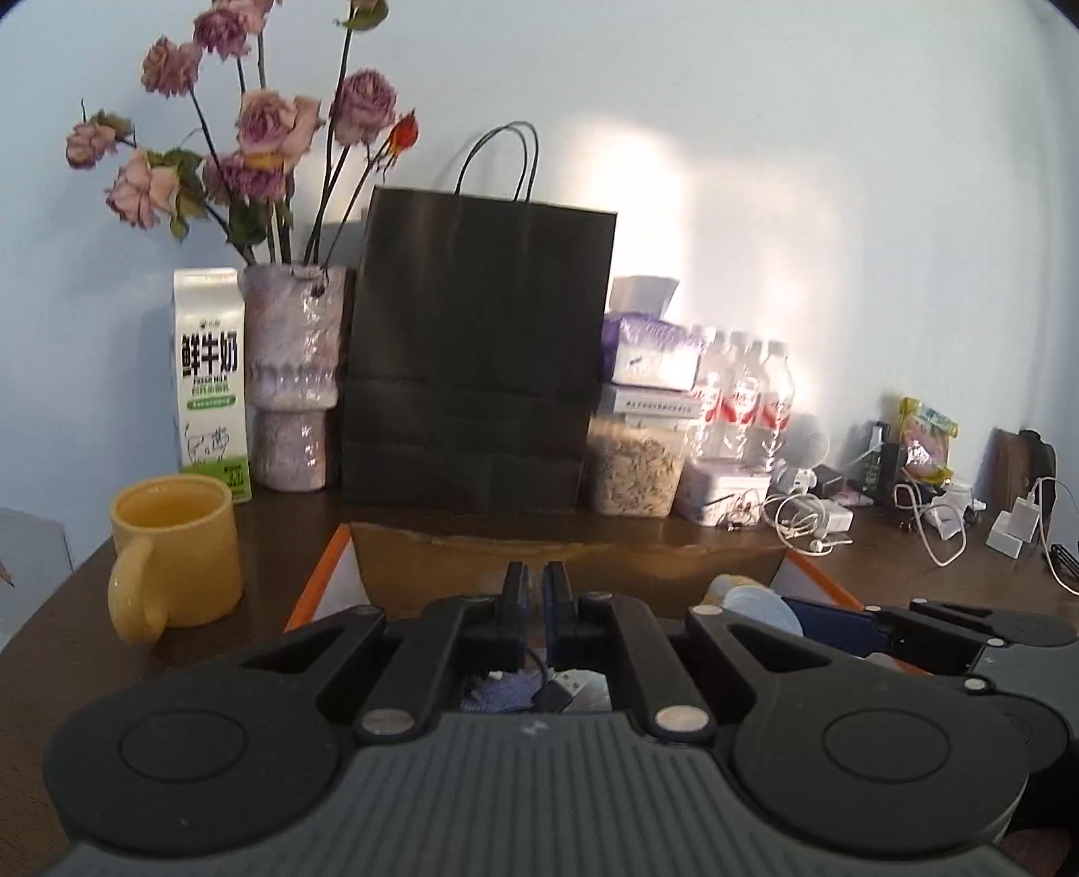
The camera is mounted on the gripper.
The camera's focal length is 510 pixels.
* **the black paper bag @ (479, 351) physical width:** 25 centimetres
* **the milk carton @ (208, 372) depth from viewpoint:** 39 centimetres
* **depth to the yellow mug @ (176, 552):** 25 centimetres
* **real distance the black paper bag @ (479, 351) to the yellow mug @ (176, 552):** 34 centimetres
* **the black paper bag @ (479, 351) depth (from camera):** 49 centimetres
